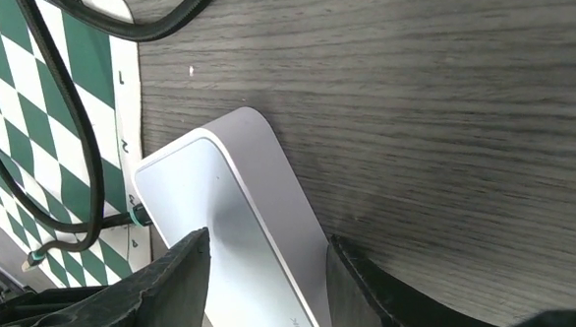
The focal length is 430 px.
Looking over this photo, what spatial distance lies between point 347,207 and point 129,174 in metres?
0.133

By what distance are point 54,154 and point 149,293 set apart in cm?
23.3

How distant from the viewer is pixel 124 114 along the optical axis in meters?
0.204

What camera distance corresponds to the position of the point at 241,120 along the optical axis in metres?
0.144

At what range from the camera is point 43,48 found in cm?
20.2

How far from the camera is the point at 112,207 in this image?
25.4 centimetres

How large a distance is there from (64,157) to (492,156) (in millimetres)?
256

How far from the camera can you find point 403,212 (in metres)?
0.130

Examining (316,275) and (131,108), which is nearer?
(316,275)

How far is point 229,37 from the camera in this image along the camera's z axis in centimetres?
14.5

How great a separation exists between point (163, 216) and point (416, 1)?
0.405 feet

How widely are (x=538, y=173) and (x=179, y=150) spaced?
108 millimetres

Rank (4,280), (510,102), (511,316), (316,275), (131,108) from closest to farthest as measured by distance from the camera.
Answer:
(510,102)
(511,316)
(316,275)
(131,108)
(4,280)

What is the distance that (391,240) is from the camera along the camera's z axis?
13.7cm

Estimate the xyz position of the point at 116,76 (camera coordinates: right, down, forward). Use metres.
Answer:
(-0.079, -0.040, 0.195)

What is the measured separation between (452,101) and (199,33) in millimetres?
90

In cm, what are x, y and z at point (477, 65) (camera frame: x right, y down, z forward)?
(4.4, -2.2, 10.1)

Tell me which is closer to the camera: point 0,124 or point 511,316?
point 511,316

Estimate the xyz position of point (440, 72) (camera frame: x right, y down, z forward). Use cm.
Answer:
(3.7, -2.2, 10.7)

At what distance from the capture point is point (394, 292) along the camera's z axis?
90 mm

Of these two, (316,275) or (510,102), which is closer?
(510,102)

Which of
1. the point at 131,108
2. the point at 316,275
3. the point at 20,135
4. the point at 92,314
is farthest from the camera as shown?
the point at 20,135

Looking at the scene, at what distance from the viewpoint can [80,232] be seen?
31.5cm
